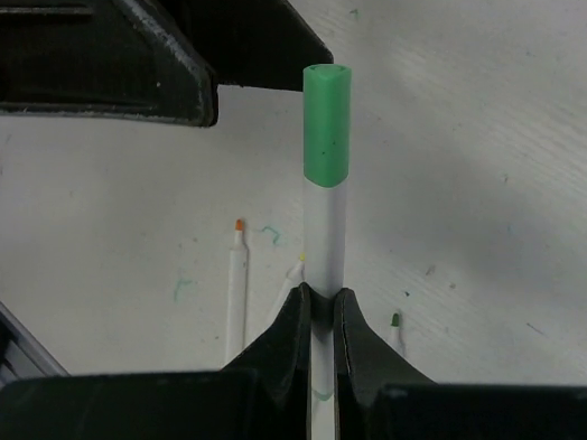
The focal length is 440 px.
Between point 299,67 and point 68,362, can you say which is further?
point 68,362

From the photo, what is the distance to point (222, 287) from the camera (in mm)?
321

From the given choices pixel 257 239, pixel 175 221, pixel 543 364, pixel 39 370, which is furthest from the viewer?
pixel 39 370

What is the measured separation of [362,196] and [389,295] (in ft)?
0.204

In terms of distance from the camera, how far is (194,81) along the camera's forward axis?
9.9 centimetres

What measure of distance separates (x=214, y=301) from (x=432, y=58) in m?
0.219

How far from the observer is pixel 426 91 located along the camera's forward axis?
9.65 inches

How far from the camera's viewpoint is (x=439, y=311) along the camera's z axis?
0.251 meters

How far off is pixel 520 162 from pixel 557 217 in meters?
0.034

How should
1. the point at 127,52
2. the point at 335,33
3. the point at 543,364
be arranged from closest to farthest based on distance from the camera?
the point at 127,52
the point at 543,364
the point at 335,33

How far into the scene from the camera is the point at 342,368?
0.263ft

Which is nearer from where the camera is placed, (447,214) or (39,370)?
(447,214)

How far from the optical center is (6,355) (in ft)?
1.448

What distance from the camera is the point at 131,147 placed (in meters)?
0.351

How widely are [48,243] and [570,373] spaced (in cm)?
41.3

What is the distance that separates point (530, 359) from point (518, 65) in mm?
159

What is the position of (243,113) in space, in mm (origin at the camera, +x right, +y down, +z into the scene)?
(-33, -72, 302)

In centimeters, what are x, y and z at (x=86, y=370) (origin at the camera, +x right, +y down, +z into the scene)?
(-18.1, 13.2, 39.8)

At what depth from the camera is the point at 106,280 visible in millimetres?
376

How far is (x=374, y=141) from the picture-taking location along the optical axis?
0.857ft

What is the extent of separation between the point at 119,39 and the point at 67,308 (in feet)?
1.178

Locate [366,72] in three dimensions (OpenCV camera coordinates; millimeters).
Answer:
(44, -88, 260)

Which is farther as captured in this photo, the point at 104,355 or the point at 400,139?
the point at 104,355
